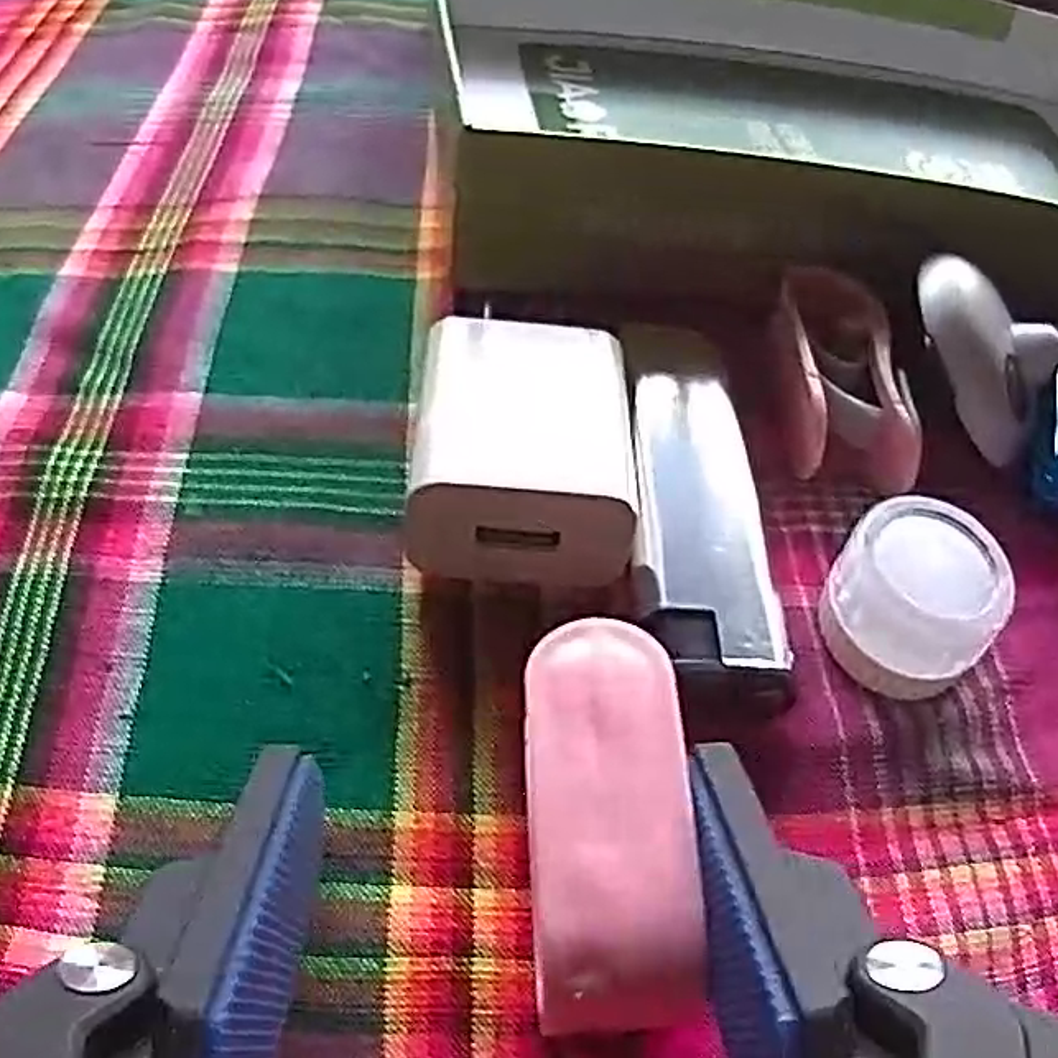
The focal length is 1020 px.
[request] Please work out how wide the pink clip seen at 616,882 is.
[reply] For the pink clip seen at 616,882, the width is 1.8 centimetres.
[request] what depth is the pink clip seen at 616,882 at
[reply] The depth of the pink clip seen at 616,882 is 10.0 centimetres.
